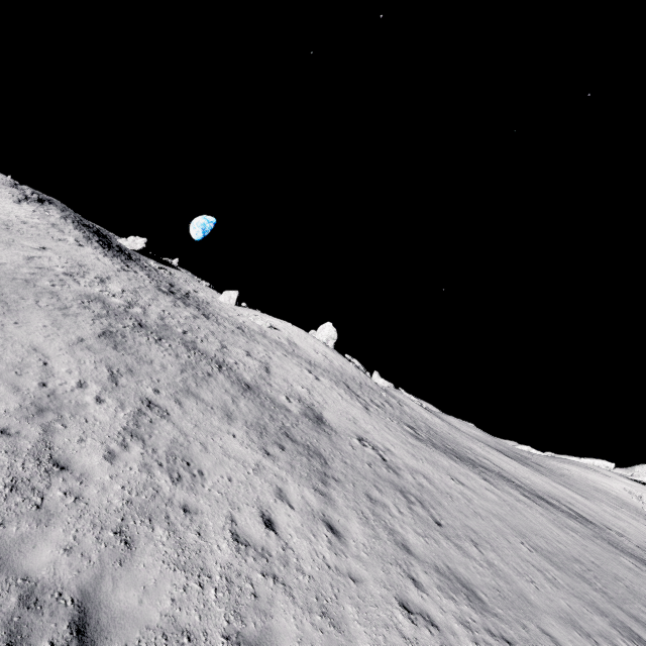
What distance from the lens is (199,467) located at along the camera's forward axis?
8.77 m

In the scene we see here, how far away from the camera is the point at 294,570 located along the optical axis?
22.6 ft

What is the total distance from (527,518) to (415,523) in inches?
413

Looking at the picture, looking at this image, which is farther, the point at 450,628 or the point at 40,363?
the point at 40,363

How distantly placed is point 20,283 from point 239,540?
16609 mm

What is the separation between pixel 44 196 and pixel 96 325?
36869 mm

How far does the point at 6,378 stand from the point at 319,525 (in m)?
9.20

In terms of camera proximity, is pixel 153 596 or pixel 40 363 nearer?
pixel 153 596

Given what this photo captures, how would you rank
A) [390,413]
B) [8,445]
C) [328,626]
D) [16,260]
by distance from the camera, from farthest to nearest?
[390,413], [16,260], [8,445], [328,626]

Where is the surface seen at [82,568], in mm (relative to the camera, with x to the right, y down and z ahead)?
(-3738, 3817, 5016)

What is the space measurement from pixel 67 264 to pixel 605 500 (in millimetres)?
61484

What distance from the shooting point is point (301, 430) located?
14531 millimetres

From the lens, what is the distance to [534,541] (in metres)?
14.5

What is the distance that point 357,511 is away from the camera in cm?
1027

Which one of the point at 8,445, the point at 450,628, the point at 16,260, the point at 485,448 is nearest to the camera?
the point at 8,445

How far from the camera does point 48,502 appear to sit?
580 centimetres

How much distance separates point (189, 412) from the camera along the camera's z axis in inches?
450

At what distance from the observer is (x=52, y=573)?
15.6 feet

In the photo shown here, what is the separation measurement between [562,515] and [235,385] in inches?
924

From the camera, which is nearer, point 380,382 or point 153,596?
point 153,596

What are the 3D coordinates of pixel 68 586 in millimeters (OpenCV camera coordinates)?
(-3702, 3834, 4691)

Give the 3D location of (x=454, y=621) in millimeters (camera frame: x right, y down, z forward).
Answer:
(3098, 7016, 7598)

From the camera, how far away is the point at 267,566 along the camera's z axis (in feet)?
21.9
